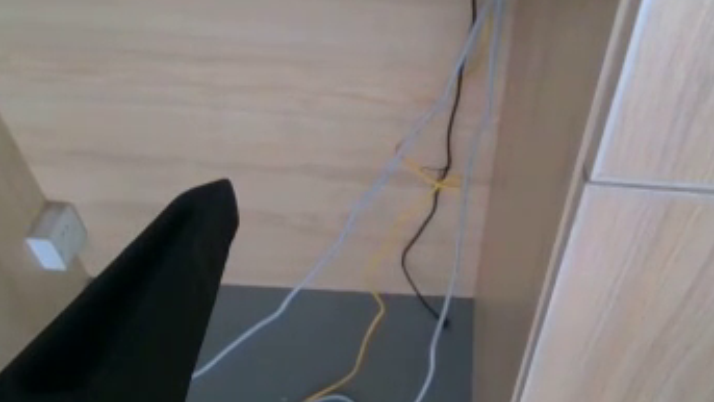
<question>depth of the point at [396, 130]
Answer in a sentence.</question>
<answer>The distance from the camera to the point at [396, 130] is 108.7 cm.</answer>
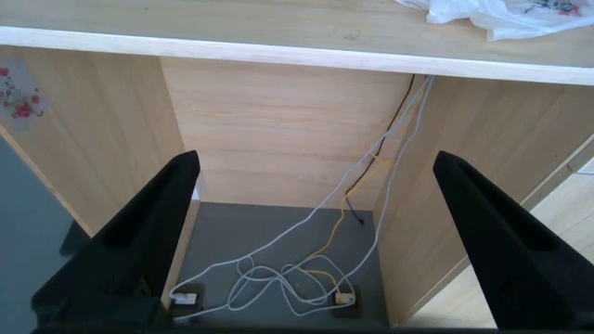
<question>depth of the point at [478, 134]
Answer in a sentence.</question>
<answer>The distance from the camera to the point at [478, 134] is 67.8 cm.</answer>
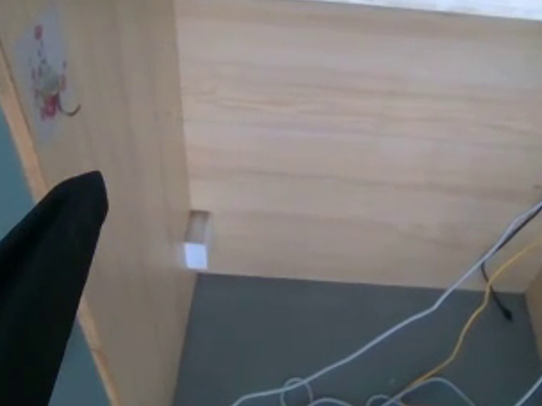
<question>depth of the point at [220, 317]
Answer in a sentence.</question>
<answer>The distance from the camera to the point at [220, 317] is 131.6 cm.</answer>
